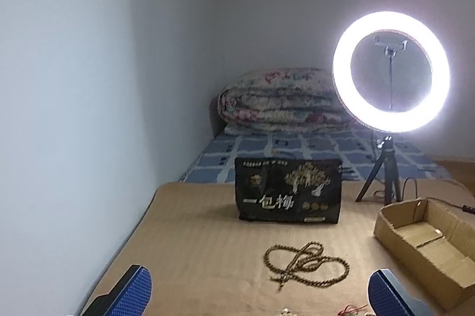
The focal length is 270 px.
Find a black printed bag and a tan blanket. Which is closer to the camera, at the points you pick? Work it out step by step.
Black printed bag: at (289, 189), depth: about 58.5 cm
Tan blanket: at (178, 250), depth: about 53.0 cm
Compare the depths: 53.0 < 58.5
Closer to the camera: tan blanket
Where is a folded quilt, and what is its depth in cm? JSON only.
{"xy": [278, 101], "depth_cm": 126.2}
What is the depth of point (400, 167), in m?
0.888
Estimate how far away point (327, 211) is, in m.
0.578
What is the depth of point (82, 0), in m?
0.333
